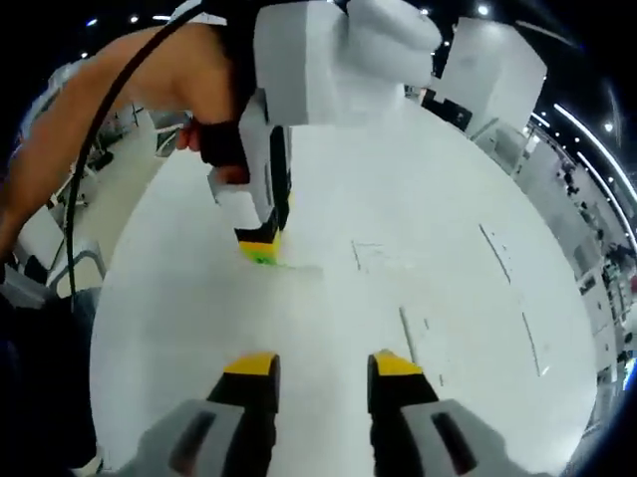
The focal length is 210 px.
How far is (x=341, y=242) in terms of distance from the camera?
8.89 inches

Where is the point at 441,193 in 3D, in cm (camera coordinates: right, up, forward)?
(22.5, 8.6, 33.5)

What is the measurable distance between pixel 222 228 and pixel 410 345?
226 millimetres

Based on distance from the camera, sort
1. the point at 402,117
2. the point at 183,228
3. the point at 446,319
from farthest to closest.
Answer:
1. the point at 402,117
2. the point at 183,228
3. the point at 446,319

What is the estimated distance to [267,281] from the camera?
185mm

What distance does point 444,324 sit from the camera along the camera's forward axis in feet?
0.572

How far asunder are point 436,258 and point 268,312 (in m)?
0.202

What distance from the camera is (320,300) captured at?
7.07 inches

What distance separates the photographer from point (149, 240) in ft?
0.634

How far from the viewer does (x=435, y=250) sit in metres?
0.238

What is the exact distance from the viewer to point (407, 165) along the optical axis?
37.9 cm

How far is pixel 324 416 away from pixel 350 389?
0.030 m

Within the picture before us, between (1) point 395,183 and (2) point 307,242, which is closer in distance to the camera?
(2) point 307,242

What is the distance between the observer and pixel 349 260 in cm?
21.2

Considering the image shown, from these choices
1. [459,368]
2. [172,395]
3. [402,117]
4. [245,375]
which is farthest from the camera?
[402,117]

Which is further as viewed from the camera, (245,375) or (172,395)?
(172,395)

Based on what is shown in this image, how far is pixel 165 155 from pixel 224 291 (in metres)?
1.368

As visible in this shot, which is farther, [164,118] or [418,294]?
[164,118]

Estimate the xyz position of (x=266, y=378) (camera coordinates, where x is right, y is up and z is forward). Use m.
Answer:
(-0.024, -0.062, 0.077)

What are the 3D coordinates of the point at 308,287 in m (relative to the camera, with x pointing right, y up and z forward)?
(-0.009, -0.044, 0.186)

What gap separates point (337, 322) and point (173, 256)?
181 mm

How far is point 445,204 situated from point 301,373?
334mm

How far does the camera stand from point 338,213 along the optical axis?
0.255m
